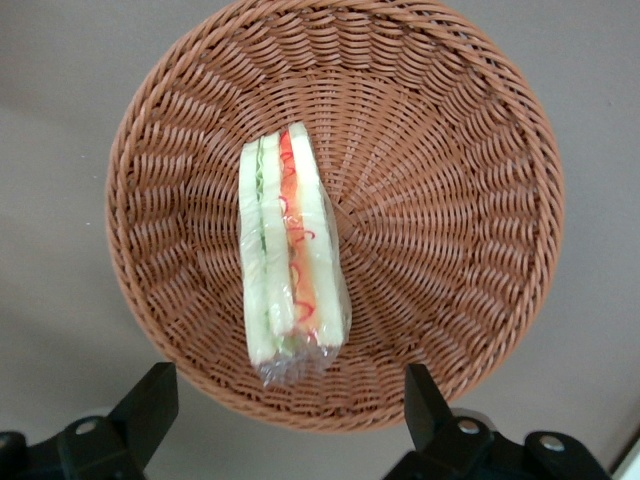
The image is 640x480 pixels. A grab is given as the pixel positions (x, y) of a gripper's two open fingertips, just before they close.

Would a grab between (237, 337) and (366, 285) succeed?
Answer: Yes

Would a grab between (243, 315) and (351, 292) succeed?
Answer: Yes

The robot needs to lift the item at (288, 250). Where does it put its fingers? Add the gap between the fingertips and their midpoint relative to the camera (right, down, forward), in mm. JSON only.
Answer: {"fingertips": [[233, 302], [354, 274]], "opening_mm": 68, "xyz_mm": [-16, 23, 210]}

